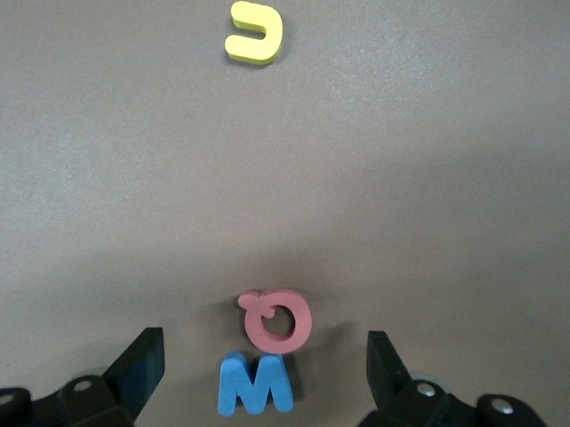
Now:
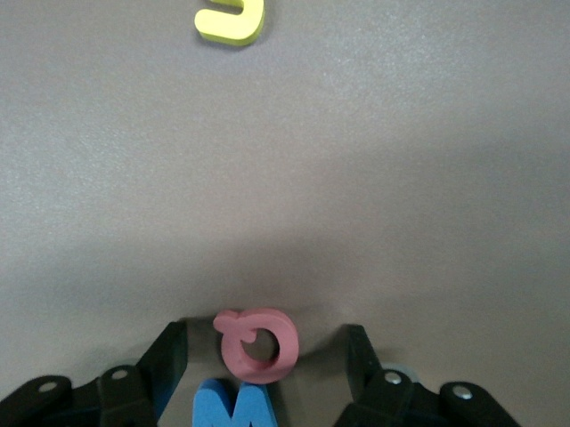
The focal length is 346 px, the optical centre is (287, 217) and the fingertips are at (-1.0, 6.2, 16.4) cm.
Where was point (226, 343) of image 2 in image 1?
[249, 319]
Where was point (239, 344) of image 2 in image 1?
[260, 319]
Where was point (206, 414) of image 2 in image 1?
[231, 381]
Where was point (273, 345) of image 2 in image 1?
[290, 320]
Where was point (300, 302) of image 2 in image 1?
[313, 284]
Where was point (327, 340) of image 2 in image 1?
[338, 318]
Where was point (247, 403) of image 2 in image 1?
[266, 371]
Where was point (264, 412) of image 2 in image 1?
[281, 379]
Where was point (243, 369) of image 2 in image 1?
[263, 341]
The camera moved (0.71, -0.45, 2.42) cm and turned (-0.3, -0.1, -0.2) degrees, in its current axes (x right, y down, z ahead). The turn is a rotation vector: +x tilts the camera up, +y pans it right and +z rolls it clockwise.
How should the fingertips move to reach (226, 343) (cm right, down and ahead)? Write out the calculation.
In image 1: (249, 319)
Lens distortion: small
With the camera's turn undone = (249, 319) rotated by (0.3, 0.1, 0.2) degrees = (249, 317)
Parallax in y = 317 - 343 = -26 px
Pixels from centre = 317 - 217 = 100 px
Depth = (focal length · move down - pixels from centre · move ahead) / parallax = (346 · (-0.45) - 100 · 2.42) / (-26) = (-155.7 - 242) / (-26) = -397.7 / (-26) = 15.3 cm
Right of the camera = (x - centre x) · depth / focal length = (226 - 287) · 15.3 / 346 = -2.7 cm
Down from the camera = (y - centre y) · depth / focal length = (343 - 217) · 15.3 / 346 = 5.6 cm
Offset = (right, down, depth) - fingertips = (-2.7, 5.6, 15.3) - (-1.0, 6.2, 16.4) = (-1.7, -0.6, -1.1) cm
Is that point where the fingertips would close? yes
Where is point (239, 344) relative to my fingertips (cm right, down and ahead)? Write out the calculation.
In image 1: (260, 319)
Lens distortion: small
With the camera's turn undone = (260, 319) rotated by (0.3, 0.1, 0.2) degrees = (260, 317)
Parallax in y = 317 - 344 = -27 px
Pixels from centre = 317 - 217 = 100 px
Depth = (focal length · move down - pixels from centre · move ahead) / parallax = (346 · (-0.45) - 100 · 2.42) / (-27) = (-155.7 - 242) / (-27) = -397.7 / (-27) = 14.7 cm
Right of the camera = (x - centre x) · depth / focal length = (239 - 287) · 14.7 / 346 = -2.0 cm
Down from the camera = (y - centre y) · depth / focal length = (344 - 217) · 14.7 / 346 = 5.4 cm
Offset = (right, down, depth) - fingertips = (-2.0, 5.4, 14.7) - (-1.0, 6.2, 16.4) = (-1.0, -0.8, -1.7) cm
Is that point where the fingertips would close? yes
